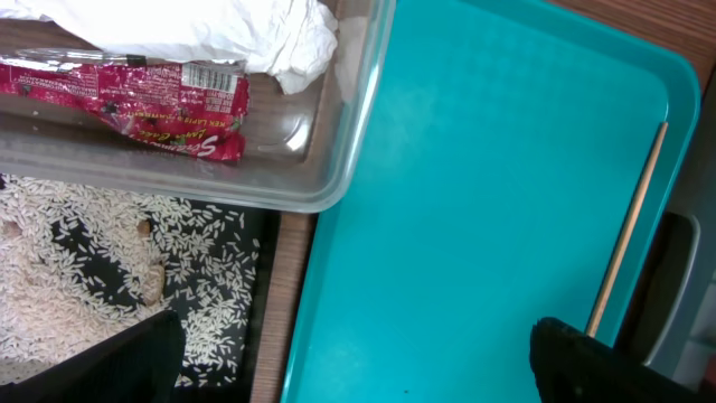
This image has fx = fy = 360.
To point right at the red wrapper, the image-frame shift for the gripper is up.
To center on the red wrapper, the arm must translate left.
The approach depth from the fingertips to the red wrapper is about 15.9 cm.
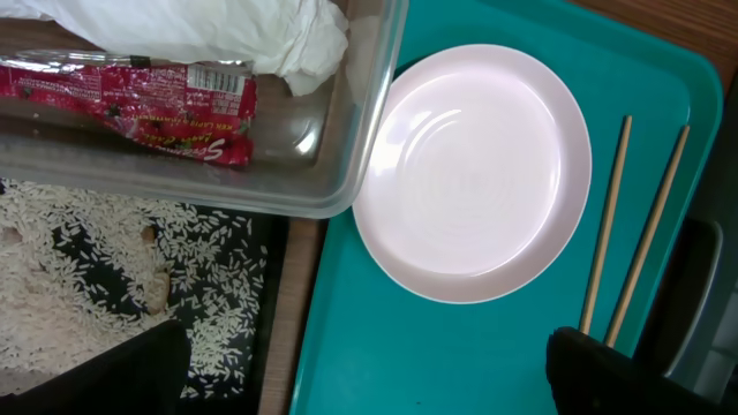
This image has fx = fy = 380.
To point right at the red wrapper, the image-frame shift for the gripper is up.
To center on the red wrapper, the arm must translate left.
The approach depth from the fingertips to the red wrapper is about 15.9 cm.
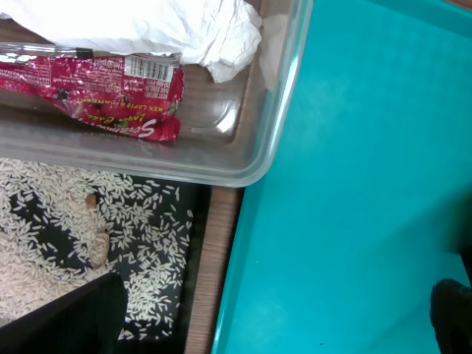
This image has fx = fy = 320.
To point right at the red wrapper, the image-frame shift for the gripper is up.
To center on the red wrapper, the arm must translate left.
The approach depth from the fingertips to the red wrapper is about 15.9 cm.
